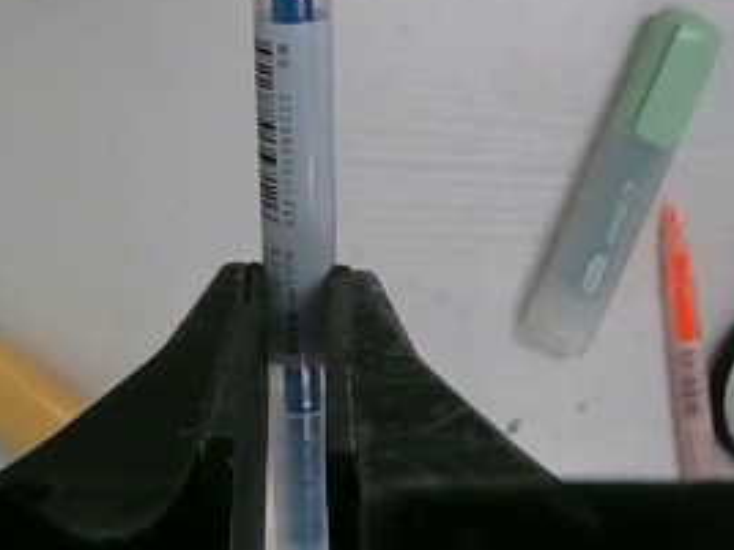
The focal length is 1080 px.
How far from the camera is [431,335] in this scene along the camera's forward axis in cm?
35.6

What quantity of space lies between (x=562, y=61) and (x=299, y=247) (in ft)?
0.749

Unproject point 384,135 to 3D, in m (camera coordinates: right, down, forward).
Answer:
(0.006, -0.045, 0.344)

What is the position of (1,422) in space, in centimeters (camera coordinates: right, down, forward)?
(-11.0, 4.4, 32.5)

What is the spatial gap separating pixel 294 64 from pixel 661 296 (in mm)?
259

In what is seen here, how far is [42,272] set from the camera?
0.334m

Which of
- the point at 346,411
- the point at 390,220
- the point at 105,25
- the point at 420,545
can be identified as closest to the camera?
the point at 420,545

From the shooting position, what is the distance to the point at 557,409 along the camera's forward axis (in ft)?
1.198

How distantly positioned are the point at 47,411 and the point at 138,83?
4.09 inches

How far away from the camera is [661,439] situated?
1.221 ft

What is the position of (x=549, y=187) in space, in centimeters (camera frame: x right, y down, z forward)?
(6.0, -2.9, 35.4)

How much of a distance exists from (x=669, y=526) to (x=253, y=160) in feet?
1.020

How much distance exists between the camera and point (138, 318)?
341mm

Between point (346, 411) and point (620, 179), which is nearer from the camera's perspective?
point (346, 411)

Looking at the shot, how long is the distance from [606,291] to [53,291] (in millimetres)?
176

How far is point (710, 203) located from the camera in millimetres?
363

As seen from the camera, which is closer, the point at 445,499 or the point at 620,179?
the point at 445,499

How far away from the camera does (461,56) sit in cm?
34.4

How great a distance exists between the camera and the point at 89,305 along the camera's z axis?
33.8 centimetres

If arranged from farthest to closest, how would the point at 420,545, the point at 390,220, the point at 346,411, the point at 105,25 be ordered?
1. the point at 390,220
2. the point at 105,25
3. the point at 346,411
4. the point at 420,545

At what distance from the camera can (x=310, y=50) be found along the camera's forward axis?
0.133 m

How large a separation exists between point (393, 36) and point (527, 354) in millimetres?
114
